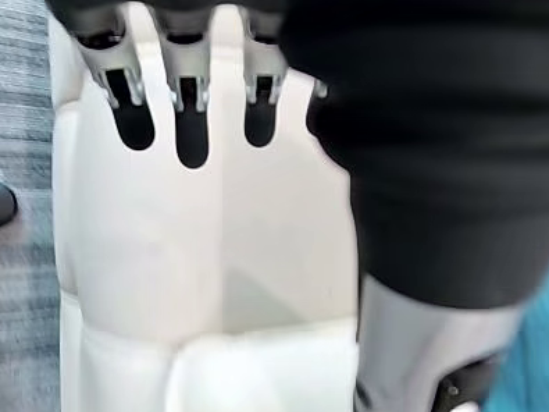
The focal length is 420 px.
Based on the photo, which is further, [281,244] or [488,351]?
[281,244]

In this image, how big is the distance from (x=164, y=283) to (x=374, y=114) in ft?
0.73

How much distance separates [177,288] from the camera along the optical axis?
0.26 metres

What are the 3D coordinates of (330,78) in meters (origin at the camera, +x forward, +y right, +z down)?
(0.061, 0.008, -0.018)

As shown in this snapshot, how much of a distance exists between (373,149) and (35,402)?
623 millimetres

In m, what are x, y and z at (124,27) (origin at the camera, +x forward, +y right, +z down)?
(0.119, -0.043, -0.051)

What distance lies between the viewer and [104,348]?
28.4 centimetres

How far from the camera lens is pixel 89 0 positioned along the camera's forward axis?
0.250 ft

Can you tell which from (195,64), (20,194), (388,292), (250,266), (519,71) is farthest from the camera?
(20,194)

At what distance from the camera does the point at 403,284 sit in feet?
0.22

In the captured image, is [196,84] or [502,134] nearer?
[502,134]

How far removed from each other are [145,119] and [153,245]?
0.387 feet

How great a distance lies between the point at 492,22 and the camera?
0.05 metres

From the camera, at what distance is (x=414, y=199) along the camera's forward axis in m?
0.06

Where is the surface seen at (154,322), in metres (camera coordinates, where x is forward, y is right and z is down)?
(0.253, -0.075, 0.072)

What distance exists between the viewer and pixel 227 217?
0.867 ft

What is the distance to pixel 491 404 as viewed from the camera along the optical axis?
5.95 inches

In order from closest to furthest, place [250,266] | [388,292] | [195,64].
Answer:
1. [388,292]
2. [195,64]
3. [250,266]

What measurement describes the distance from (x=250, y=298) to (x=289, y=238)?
1.85 inches

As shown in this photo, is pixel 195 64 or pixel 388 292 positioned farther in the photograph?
pixel 195 64

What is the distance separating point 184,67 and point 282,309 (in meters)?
0.17

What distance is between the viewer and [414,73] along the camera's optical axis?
5.2 centimetres

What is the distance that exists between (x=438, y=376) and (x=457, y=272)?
0.02 meters
